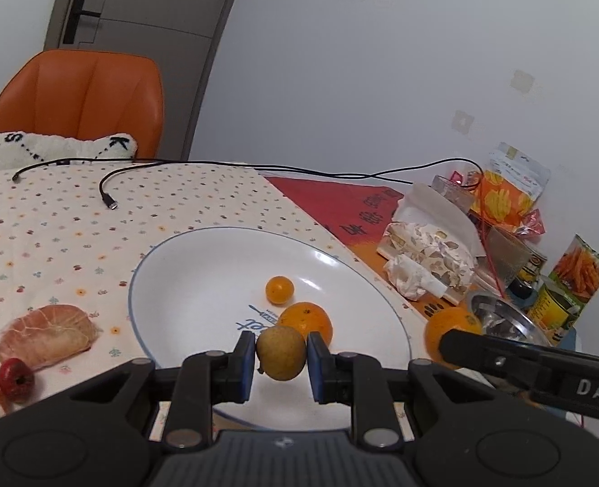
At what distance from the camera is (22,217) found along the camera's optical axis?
0.264 metres

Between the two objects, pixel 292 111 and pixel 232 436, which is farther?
pixel 292 111

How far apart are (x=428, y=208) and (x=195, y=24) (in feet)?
5.258

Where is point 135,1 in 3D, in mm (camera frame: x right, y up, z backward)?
(-741, 1147, -1129)

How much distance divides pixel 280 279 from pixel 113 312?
13.9 cm

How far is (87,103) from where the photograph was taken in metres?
0.688

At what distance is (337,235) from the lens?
0.482 m

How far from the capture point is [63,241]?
26.0 cm

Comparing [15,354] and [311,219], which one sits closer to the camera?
[15,354]

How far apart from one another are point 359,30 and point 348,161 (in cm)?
46.1

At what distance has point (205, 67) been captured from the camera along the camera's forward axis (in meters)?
1.575

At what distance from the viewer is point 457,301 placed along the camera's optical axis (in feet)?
1.335

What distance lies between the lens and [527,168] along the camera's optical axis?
2.117 feet

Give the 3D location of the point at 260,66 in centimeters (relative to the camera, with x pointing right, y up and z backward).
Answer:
(-16.2, 77.0, -131.5)

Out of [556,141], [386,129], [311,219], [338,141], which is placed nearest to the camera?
[311,219]

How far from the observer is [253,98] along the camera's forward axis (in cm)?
136.0

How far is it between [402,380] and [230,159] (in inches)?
59.67
